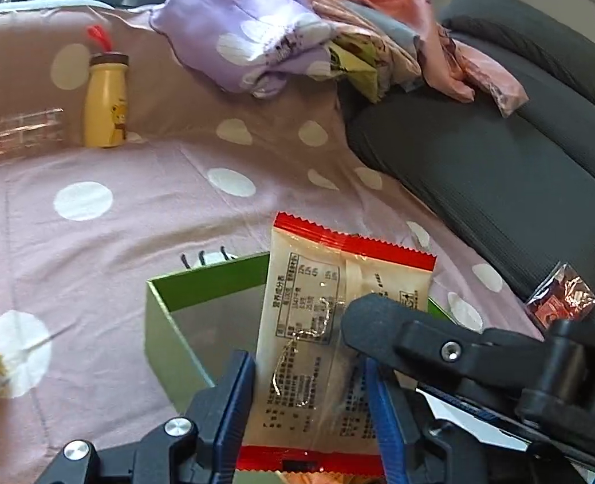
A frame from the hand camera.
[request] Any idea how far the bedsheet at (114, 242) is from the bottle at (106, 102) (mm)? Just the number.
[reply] 247
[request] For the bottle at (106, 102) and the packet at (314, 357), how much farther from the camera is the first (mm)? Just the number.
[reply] 297
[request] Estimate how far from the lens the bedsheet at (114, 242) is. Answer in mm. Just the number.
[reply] 293
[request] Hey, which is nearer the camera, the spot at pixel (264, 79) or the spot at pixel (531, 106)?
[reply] spot at pixel (264, 79)
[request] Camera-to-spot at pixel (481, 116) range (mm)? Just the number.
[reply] 673
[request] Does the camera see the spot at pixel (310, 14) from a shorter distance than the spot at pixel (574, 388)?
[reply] No
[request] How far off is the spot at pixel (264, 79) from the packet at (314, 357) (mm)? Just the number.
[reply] 546
